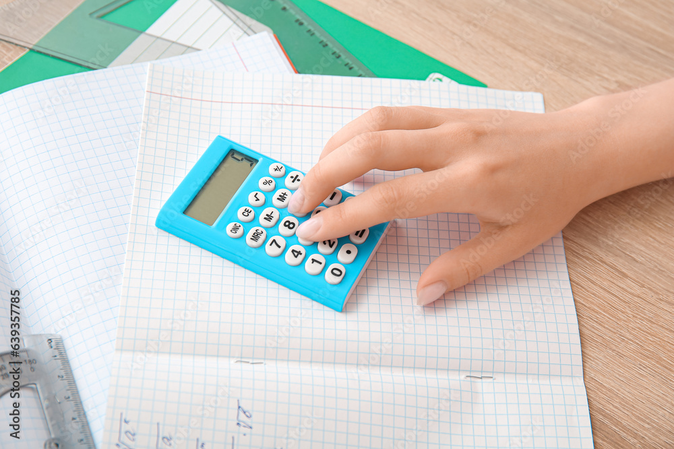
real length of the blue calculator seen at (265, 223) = 9.2 cm
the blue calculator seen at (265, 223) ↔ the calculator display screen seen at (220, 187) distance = 2.8 cm
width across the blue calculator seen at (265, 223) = 5.0 cm
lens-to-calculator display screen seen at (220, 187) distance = 25.6 cm
